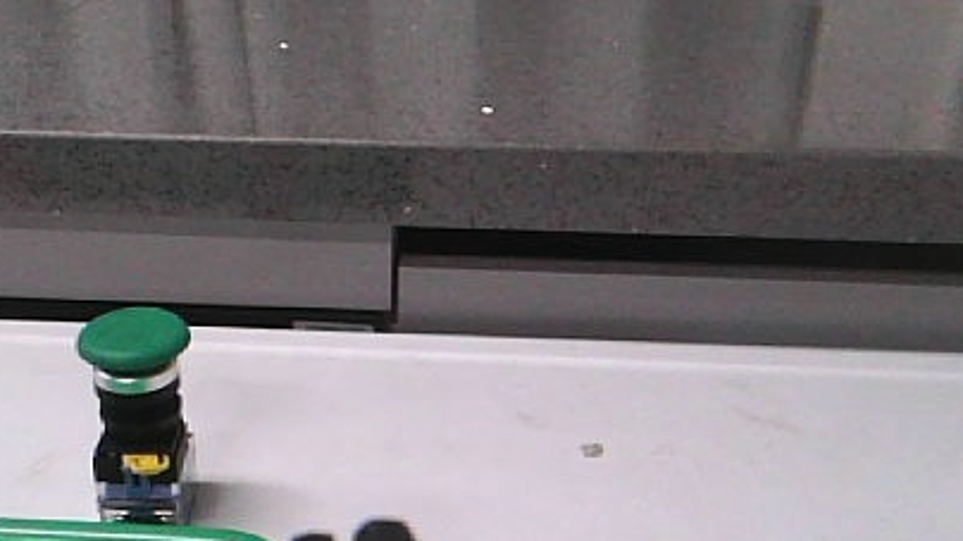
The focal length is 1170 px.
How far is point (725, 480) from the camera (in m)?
0.450
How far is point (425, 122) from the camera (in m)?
0.533
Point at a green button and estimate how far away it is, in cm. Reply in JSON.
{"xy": [132, 341], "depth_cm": 39.5}
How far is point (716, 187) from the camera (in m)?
0.500
